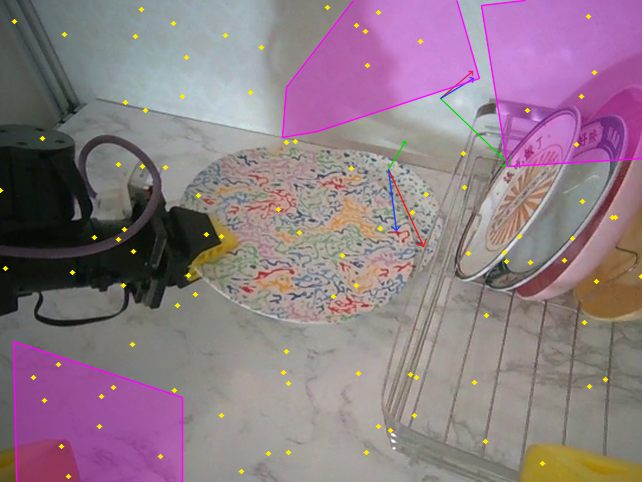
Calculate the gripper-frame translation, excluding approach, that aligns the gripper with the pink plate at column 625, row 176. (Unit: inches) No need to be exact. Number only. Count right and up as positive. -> +9, +0
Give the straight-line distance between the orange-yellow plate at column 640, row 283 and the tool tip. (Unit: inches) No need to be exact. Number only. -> 16
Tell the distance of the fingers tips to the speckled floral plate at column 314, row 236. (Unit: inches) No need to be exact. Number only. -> 17
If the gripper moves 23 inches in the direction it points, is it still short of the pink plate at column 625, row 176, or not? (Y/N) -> N
